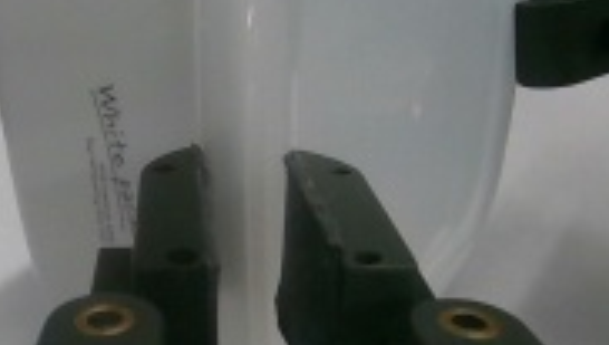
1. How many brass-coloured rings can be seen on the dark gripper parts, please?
Two
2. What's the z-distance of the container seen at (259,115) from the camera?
4.4 inches
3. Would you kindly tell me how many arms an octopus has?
Eight arms
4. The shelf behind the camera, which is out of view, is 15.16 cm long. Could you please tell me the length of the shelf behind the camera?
15.16 cm
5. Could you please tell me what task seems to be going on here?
The gripper seems to be reaching for or handling a whitish plastic container.
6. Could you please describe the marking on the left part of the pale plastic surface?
Dark handwritten-style lettering running sideways
